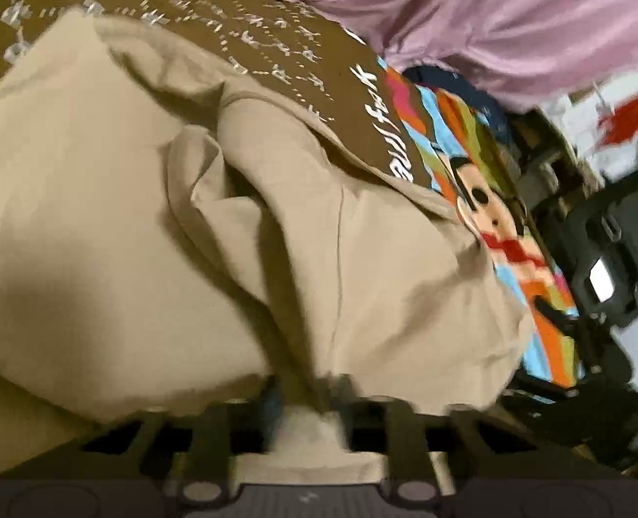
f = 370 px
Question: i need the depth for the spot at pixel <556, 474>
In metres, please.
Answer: 0.053 m

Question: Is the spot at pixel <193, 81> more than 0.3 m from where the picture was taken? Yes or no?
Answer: No

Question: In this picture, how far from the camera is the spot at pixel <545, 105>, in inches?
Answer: 49.2 in

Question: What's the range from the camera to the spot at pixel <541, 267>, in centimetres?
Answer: 65.7 cm

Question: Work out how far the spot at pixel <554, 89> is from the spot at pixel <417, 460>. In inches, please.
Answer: 65.1 in

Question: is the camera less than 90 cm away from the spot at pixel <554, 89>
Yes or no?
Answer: No

